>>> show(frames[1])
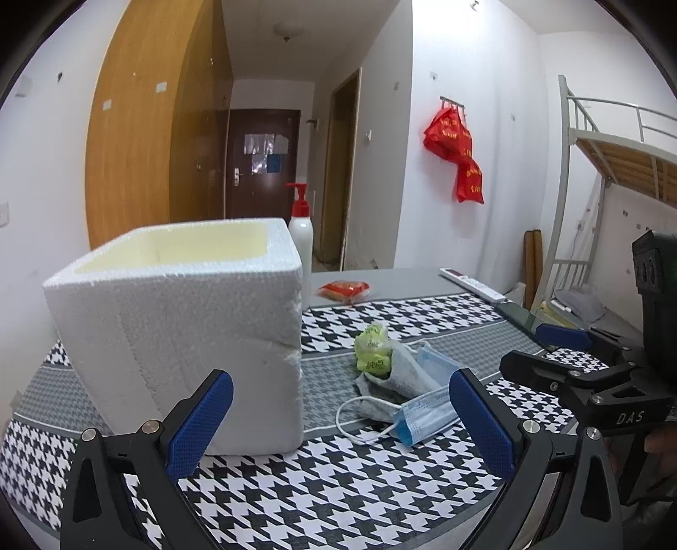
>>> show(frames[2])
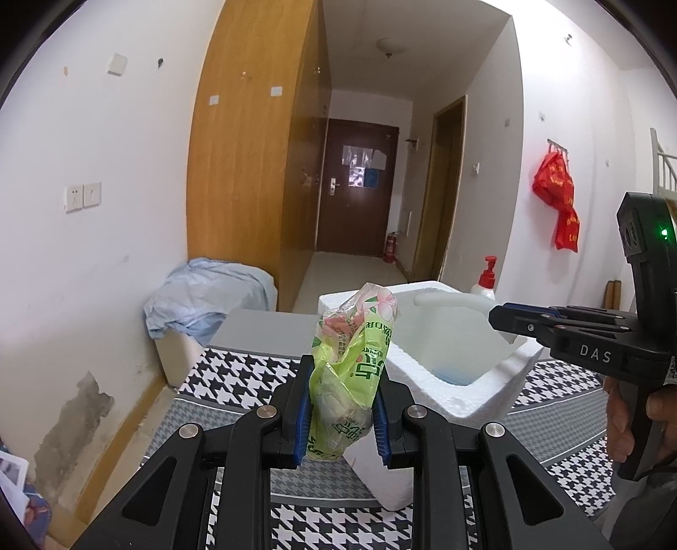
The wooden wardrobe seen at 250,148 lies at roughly 1.154 m from the camera.
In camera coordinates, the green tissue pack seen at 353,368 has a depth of 0.089 m.
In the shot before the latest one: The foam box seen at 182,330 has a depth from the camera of 0.119 m.
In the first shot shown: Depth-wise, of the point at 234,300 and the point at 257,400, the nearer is the point at 234,300.
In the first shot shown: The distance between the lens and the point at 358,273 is 0.600 m.
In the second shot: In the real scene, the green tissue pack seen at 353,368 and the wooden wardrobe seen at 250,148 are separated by 1.410 m, point to point.
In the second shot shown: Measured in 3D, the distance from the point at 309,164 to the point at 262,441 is 2.384 m.
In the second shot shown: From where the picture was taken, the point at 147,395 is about 0.970 m away.
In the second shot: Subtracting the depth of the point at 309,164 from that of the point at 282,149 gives -0.945 m.
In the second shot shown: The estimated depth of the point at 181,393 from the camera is 0.295 m.
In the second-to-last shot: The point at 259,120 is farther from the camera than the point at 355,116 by 1.195 m.
